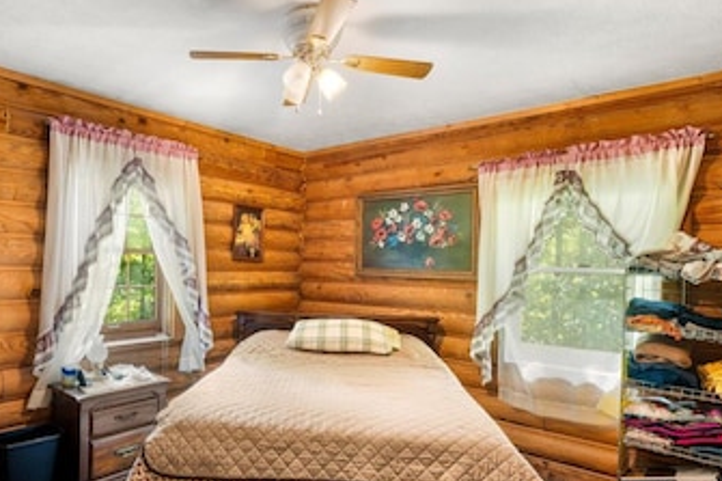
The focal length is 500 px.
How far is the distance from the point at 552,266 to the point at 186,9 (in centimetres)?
291

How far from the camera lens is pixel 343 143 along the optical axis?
15.1ft

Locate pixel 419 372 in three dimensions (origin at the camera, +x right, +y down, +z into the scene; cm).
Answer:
(29, 80, 315)

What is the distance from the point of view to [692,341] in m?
3.47

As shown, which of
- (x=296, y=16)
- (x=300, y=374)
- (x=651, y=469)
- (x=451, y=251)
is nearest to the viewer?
(x=296, y=16)

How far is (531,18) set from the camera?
2.55 metres

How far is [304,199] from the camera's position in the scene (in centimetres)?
489

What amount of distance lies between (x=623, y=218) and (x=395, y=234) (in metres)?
1.53

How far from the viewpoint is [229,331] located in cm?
407

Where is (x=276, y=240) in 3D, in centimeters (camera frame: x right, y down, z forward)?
(-84, 1, 461)

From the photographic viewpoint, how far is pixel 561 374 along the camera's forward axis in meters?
3.77

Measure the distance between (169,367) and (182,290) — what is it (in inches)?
25.2

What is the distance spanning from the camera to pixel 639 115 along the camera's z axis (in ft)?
12.1

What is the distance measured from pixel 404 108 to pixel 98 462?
3069 millimetres

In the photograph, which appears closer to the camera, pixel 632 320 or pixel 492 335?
pixel 632 320

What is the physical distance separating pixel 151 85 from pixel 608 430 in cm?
363

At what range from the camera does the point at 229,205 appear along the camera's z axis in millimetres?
4093

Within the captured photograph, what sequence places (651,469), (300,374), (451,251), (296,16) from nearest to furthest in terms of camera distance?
1. (296,16)
2. (300,374)
3. (651,469)
4. (451,251)

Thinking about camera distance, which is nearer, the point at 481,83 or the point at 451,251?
the point at 481,83

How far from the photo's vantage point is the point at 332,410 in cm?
221

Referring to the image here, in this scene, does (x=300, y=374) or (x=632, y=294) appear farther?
(x=632, y=294)

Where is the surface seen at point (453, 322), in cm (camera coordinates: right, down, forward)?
(63, 65, 413)

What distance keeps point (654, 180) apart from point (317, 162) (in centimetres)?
251
